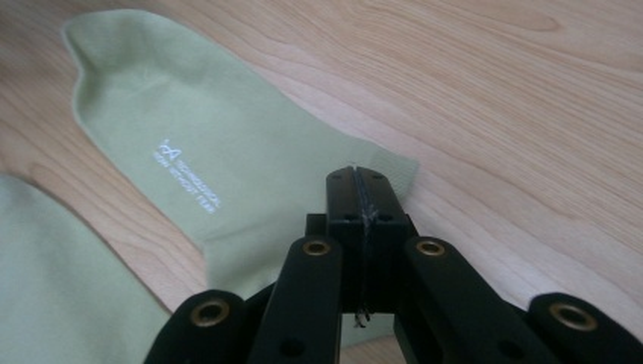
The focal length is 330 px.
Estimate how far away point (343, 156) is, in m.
0.15
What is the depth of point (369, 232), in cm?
7.6
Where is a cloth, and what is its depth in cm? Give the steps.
Position in the image: (226, 155)
Edges: (170, 219), (256, 75)
Span in pixels = sqrt((256 - 170)^2 + (219 - 75)^2) = 168 px
Real span: about 8.3 cm
Depth = focal length * real span / span in pixels = 330 * 8.3 / 168 = 16.3 cm
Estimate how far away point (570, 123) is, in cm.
15.0
